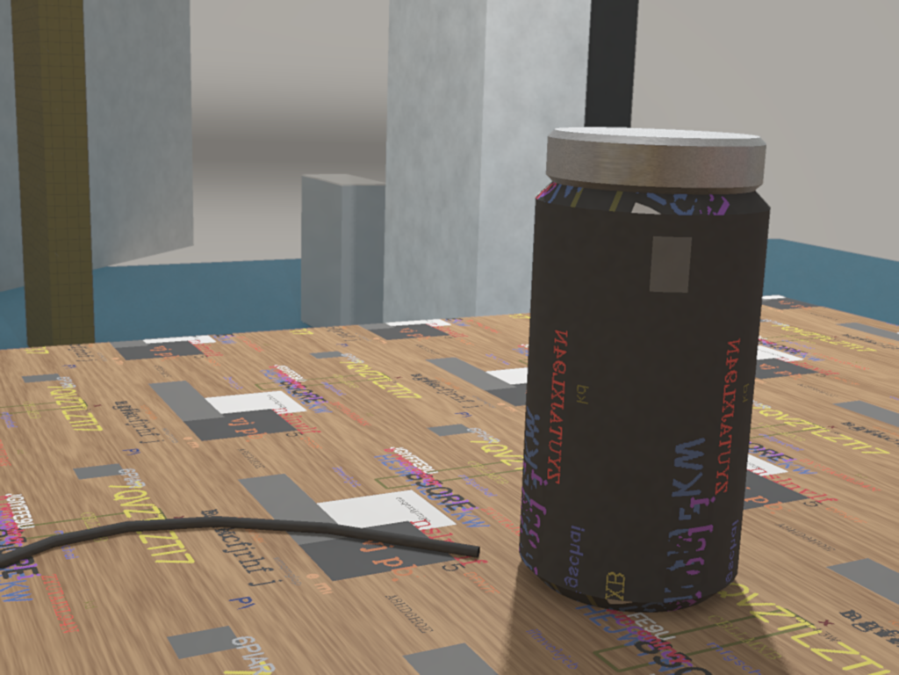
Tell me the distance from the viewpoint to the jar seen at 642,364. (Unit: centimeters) ~32 centimeters
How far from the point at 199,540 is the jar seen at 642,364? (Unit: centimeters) ~16 centimeters
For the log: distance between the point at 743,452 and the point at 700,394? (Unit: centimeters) ~3 centimeters
